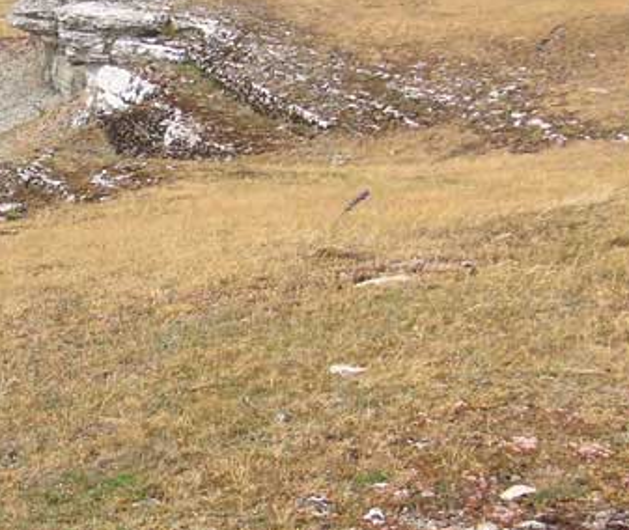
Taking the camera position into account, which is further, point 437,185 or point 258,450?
point 437,185

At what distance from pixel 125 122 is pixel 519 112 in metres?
12.7

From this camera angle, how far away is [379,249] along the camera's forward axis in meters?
19.9

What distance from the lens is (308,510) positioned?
10.4m

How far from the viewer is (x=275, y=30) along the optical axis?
128 feet

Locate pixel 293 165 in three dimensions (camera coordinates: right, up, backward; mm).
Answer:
(-607, 2920, -30590)

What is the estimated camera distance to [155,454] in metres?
12.0

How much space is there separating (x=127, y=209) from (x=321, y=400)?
14.9 metres

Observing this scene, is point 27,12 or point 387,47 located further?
point 27,12

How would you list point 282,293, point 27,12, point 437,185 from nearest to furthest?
point 282,293
point 437,185
point 27,12

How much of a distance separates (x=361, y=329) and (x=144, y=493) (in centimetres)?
528

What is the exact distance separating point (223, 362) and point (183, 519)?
4.54 meters

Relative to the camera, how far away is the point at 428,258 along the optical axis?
18922 millimetres

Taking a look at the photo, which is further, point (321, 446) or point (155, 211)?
point (155, 211)

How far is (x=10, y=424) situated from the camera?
44.1 ft

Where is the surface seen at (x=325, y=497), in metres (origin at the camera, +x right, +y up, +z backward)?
(0.10, -2.31, -10.64)

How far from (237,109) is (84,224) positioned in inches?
405

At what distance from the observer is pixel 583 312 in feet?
50.2

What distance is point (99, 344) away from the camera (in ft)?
53.6

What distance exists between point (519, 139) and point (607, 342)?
17.0 meters

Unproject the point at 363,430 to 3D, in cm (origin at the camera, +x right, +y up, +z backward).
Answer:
(54, -188, -1218)

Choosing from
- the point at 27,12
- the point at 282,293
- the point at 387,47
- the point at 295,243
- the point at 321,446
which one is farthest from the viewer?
the point at 27,12

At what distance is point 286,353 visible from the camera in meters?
14.9
